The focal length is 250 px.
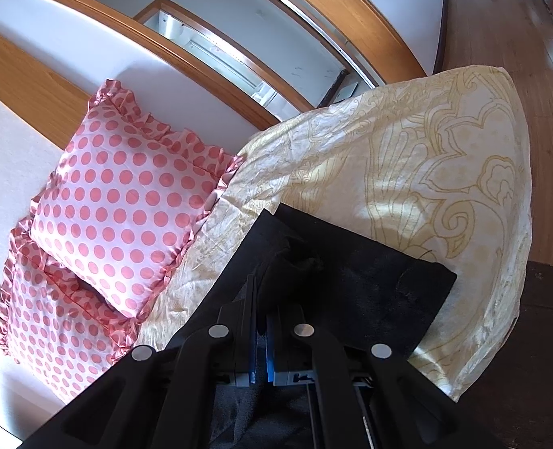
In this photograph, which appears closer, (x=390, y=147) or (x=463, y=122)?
(x=463, y=122)

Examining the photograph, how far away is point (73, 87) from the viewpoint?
1.337ft

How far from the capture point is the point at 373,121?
7.83 inches

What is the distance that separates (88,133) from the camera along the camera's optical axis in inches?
14.79

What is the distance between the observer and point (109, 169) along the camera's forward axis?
1.272 ft

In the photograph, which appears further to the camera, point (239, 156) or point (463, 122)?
point (239, 156)

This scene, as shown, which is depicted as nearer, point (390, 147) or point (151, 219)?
point (390, 147)

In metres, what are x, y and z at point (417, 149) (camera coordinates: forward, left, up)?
(0.143, -0.096, 0.050)

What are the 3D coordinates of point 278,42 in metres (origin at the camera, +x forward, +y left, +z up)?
(1.974, -0.047, 1.799)

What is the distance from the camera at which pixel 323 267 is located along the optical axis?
15.4cm

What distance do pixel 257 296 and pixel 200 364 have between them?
0.138ft

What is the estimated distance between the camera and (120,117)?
1.342 ft

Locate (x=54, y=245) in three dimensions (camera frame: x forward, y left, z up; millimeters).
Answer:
(377, 480, -48)

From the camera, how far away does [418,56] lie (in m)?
0.992

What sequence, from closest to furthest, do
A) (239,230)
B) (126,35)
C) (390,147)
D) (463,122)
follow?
(463,122)
(390,147)
(239,230)
(126,35)

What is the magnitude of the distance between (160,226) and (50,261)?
0.357 metres

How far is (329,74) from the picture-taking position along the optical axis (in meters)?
2.315

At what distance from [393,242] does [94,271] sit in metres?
0.523

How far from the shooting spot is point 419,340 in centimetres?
8.6

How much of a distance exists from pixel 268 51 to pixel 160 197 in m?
2.235

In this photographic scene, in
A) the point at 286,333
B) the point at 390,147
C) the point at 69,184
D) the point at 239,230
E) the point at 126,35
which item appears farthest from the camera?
the point at 126,35

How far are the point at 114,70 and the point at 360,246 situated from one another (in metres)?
0.713

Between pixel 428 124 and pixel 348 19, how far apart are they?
4.293 feet
